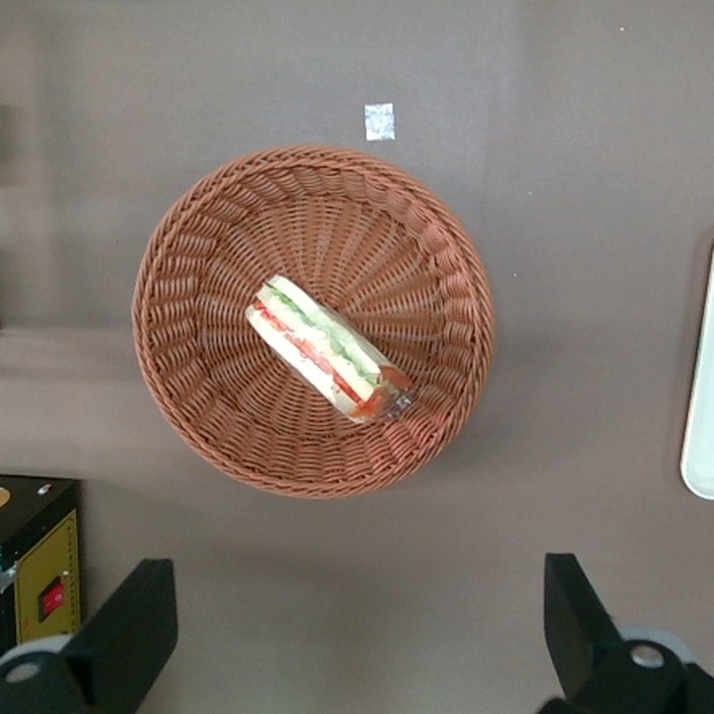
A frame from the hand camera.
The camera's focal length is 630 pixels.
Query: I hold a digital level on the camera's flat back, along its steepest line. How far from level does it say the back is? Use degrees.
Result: 14°
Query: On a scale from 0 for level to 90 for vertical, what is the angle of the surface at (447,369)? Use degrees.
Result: 54°
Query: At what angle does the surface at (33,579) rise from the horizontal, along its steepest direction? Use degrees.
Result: 88°
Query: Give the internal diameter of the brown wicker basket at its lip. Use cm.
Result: 27 cm
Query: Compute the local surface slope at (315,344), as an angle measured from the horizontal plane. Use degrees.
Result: 38°
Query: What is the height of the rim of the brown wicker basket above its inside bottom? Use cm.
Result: 5 cm
